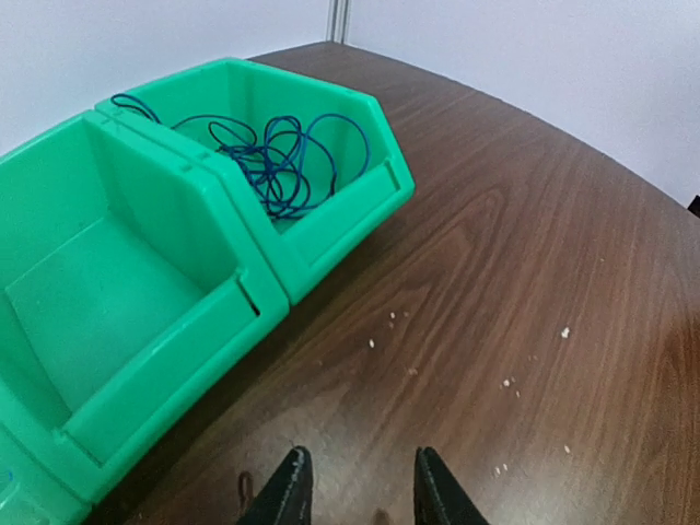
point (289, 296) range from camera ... 0.159 meters
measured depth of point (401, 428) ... 0.158 meters
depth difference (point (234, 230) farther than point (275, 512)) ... 0.080 meters
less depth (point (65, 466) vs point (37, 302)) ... point (65, 466)
